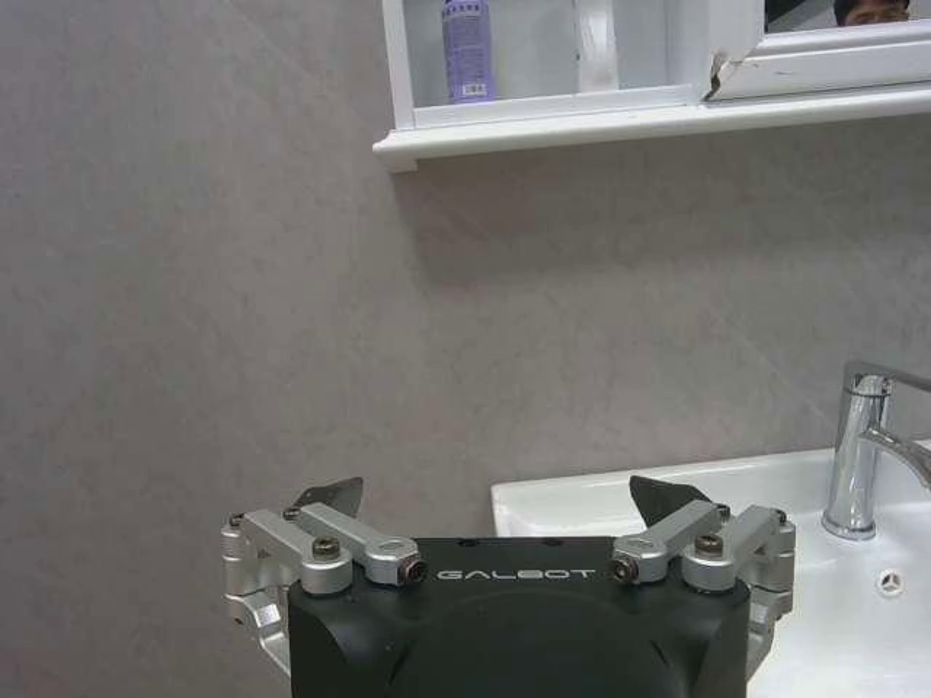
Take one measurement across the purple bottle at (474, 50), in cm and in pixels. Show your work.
Actual size ≈ 4.1 cm
Endpoints: (446, 52), (491, 49)
Apparent size = √((491 − 446)² + (52 − 49)²) = 45 px
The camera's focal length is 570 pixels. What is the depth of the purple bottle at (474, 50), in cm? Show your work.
Distance from the camera = focal length × actual size / apparent size = 570 × 4.1 / 45 = 51.9 cm
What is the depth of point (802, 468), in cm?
67.5
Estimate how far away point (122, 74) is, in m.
0.587
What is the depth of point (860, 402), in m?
0.587
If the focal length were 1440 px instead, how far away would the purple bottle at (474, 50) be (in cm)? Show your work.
Distance from the camera = focal length × actual size / apparent size = 1440 × 4.1 / 45 = 131.2 cm
